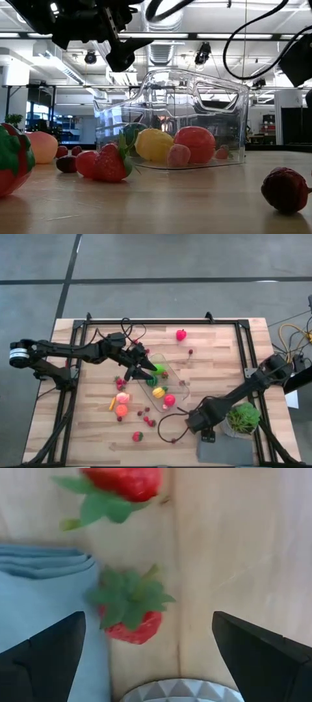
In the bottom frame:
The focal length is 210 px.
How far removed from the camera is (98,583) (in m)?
0.105

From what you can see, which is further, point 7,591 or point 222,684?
point 222,684

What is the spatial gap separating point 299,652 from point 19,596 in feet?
0.382

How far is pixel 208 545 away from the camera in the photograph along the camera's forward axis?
10.5 cm

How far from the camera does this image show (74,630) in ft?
0.280

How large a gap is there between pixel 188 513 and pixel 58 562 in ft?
0.211

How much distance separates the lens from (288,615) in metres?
0.121

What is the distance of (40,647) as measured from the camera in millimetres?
64

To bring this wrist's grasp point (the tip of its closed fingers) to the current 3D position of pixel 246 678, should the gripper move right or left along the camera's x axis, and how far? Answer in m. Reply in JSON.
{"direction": "right", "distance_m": 0.035}

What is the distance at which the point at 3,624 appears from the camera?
10.9 centimetres

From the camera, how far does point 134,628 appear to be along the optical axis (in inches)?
3.93

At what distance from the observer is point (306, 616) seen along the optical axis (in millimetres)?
121

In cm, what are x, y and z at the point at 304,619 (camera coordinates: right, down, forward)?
(8.0, 1.9, 12.2)

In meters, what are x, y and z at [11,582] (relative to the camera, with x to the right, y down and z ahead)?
(-0.069, -0.001, 0.094)

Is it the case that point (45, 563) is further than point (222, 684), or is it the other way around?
point (222, 684)

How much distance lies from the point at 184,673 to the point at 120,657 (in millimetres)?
44

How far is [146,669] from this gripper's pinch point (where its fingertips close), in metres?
0.052

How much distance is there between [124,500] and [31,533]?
60 millimetres

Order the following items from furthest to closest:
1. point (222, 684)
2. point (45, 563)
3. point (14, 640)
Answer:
point (222, 684), point (14, 640), point (45, 563)

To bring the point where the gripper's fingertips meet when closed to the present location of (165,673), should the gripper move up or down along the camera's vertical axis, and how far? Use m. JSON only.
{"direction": "down", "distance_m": 0.041}

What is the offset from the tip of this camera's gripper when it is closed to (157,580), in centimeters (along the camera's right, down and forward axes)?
(0.1, -2.0, 0.4)

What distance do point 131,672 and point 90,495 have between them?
11.7 cm

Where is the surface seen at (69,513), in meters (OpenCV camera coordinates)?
(-0.042, -0.035, 0.099)

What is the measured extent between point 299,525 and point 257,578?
0.029m

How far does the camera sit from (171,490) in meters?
0.095

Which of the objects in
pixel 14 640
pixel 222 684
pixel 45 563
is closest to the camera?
pixel 45 563
